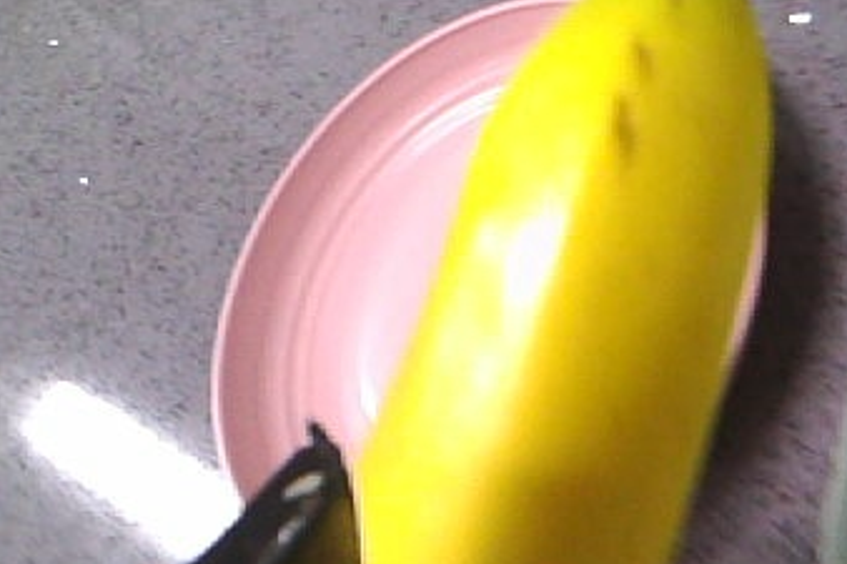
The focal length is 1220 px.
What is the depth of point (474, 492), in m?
0.145
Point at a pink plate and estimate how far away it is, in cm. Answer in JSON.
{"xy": [347, 239], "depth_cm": 43.4}
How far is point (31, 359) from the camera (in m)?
0.509
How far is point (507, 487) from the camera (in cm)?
14.4
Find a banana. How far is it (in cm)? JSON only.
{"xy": [532, 459], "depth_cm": 14.4}
